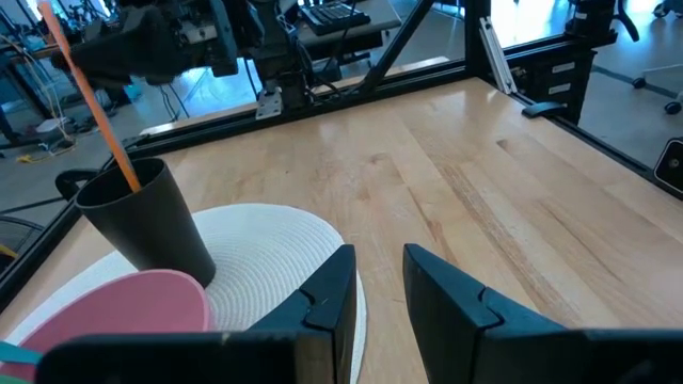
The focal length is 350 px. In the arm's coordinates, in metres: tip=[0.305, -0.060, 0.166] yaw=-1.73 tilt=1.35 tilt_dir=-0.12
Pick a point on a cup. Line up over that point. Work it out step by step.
Cup: at (143, 222)
Where the gripper would land: below the picture
Offset right in the picture ≈ -0.198 m
Offset up in the picture ≈ 0.152 m
Picture right, in the arm's axes = (cos(yaw), sin(yaw)) = (cos(-1.73), sin(-1.73)) = (-0.159, -0.987)
Picture up, in the arm's axes = (-sin(yaw), cos(yaw)) = (0.987, -0.159)
Move = offset right * picture right + offset up * picture up = -0.198 * (-0.159, -0.987) + 0.152 * (0.987, -0.159) = (0.182, 0.171) m
Goal = tip + move = (0.305, -0.060) + (0.182, 0.171) = (0.487, 0.111) m
Distance to move = sqrt(0.182^2 + 0.171^2) = 0.250 m
Already lined up (within 0.02 m)? 0.250 >= 0.02, so no
